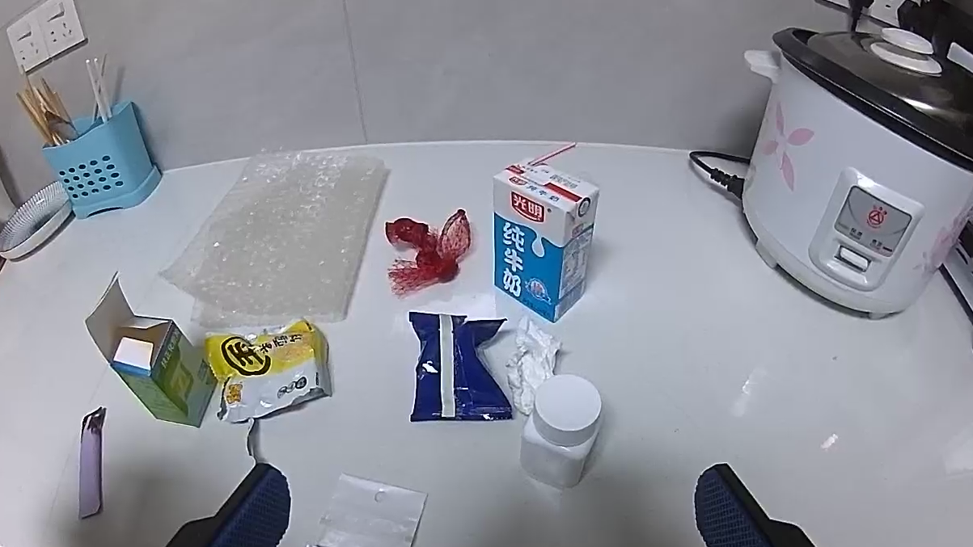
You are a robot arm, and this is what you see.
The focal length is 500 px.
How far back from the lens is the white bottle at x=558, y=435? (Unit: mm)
Roughly 261 mm

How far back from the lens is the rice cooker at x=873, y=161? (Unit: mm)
Roughly 277 mm

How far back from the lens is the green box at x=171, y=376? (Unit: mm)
Roughly 296 mm

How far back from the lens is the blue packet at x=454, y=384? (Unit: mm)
Roughly 334 mm

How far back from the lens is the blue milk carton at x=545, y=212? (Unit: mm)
Roughly 324 mm

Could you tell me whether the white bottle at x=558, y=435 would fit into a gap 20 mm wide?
No

